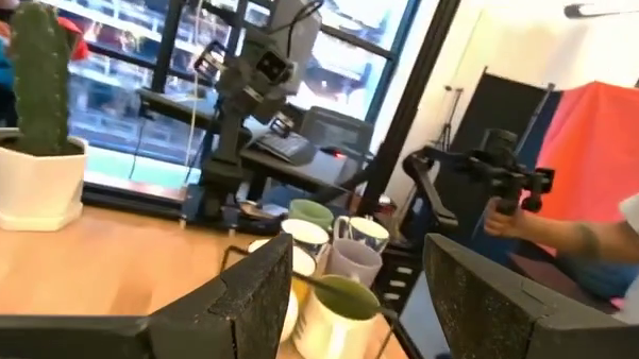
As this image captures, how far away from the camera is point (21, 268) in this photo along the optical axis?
0.495 metres

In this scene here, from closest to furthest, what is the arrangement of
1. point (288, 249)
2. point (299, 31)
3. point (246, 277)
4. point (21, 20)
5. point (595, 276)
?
point (246, 277)
point (288, 249)
point (21, 20)
point (299, 31)
point (595, 276)

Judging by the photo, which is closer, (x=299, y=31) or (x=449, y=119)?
(x=299, y=31)

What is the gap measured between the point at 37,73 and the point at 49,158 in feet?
0.418

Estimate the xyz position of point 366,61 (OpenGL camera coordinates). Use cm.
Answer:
(51.3, 129.9, -378.6)

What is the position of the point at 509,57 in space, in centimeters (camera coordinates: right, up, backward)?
(174.9, 111.9, -313.1)

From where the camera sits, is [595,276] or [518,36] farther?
[518,36]

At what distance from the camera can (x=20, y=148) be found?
0.559m

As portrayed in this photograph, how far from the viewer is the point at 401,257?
0.943 m

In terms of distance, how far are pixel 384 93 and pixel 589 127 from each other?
2006 millimetres

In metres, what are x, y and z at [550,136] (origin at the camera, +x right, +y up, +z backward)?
(1.691, 0.315, -2.479)

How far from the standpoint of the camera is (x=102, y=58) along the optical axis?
3055mm

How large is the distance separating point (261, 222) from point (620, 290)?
5.620 feet

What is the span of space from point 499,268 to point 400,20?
404.6 centimetres

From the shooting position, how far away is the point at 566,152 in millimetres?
2282

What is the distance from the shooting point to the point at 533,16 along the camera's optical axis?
300.2cm

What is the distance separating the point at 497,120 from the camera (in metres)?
2.991

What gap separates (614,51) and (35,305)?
3.693 metres

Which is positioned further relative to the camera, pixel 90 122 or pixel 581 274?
pixel 90 122

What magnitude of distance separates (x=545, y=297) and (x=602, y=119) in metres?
2.779

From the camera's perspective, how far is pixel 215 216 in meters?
0.785

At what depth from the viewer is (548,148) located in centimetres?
243.7

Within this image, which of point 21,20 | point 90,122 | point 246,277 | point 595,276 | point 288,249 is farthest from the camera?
point 90,122
